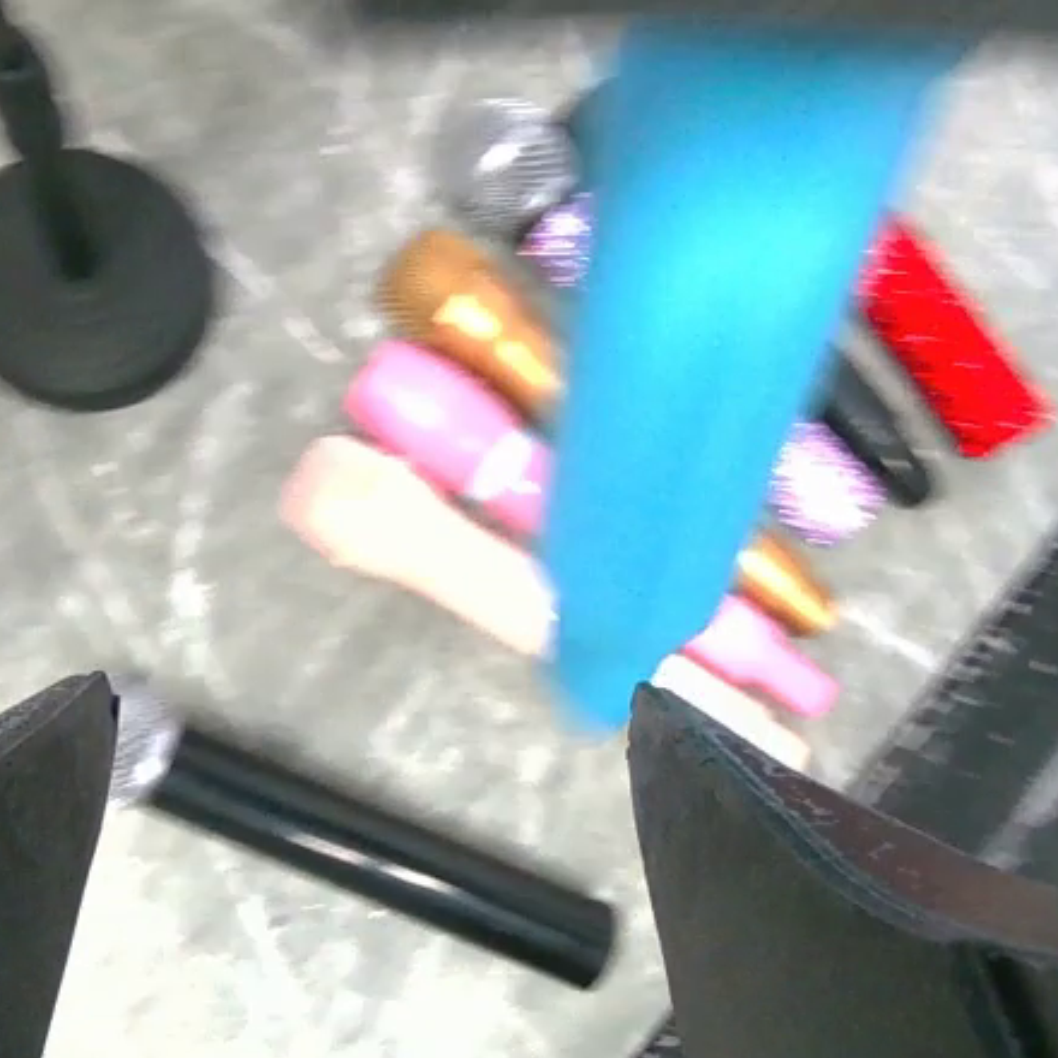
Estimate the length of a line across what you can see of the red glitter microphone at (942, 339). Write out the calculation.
Actual size ≈ 3.9 cm
Opposite edges: (905, 369), (977, 313)
Size in the image = √((977 − 905)² + (369 − 313)²) = 91 px
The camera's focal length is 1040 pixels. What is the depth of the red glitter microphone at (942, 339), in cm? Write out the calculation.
Distance = focal length × actual size / size in the image = 1040 × 3.9 / 91 = 44.6 cm
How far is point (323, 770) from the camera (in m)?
0.418
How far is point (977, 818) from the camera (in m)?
0.459
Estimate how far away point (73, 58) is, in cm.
44.4
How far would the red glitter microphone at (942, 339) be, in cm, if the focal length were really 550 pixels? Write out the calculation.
Distance = focal length × actual size / size in the image = 550 × 3.9 / 91 = 23.6 cm
